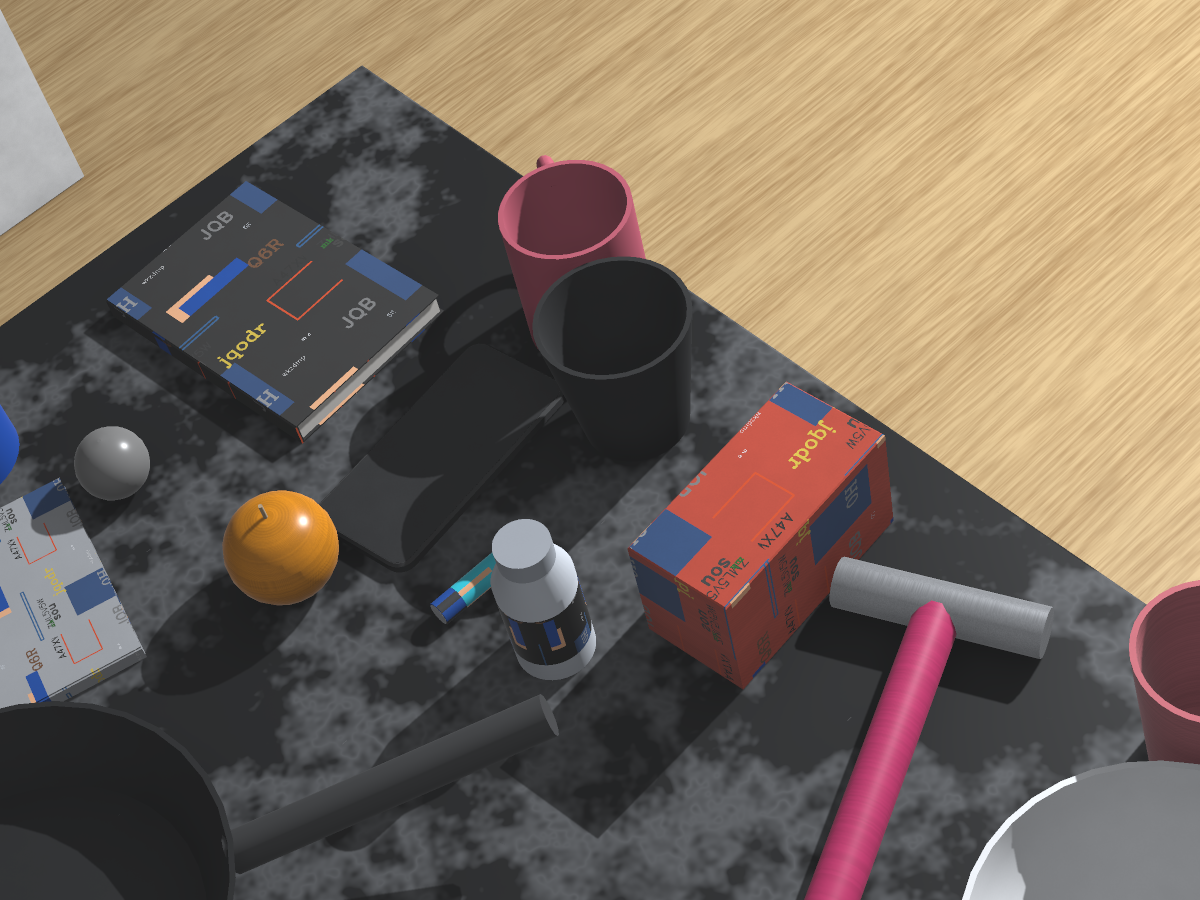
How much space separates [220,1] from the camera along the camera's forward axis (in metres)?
2.902

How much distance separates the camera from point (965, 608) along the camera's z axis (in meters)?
1.065

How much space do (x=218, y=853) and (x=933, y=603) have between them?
0.377 metres

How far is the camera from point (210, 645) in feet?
3.807

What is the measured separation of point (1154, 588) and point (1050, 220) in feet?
1.670

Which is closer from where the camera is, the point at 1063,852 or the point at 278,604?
the point at 1063,852

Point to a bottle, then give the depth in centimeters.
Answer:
(541, 601), 105.6 centimeters

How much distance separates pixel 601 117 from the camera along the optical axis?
8.647 feet

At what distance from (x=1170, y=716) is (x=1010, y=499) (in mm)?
1259

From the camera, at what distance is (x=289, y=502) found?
3.744 feet

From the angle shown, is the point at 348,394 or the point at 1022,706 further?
the point at 348,394

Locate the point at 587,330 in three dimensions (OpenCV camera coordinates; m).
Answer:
(-0.007, -0.067, 1.189)

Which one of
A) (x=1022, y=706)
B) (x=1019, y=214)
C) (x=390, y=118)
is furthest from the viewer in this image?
(x=1019, y=214)

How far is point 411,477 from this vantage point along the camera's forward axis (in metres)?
1.198

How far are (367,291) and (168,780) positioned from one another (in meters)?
0.342

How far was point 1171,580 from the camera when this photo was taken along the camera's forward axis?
2.095 m

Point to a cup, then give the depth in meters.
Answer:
[617, 337], 1.200 meters

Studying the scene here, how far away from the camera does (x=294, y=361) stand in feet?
4.125

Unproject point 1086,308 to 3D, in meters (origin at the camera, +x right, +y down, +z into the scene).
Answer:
(0.533, -0.155, 2.322)
